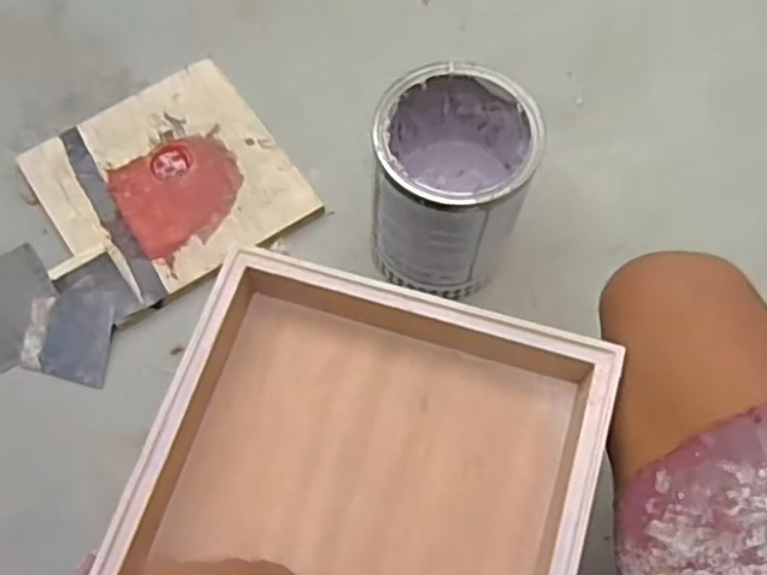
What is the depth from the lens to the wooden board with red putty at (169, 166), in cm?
89.5
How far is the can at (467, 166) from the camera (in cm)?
77.8
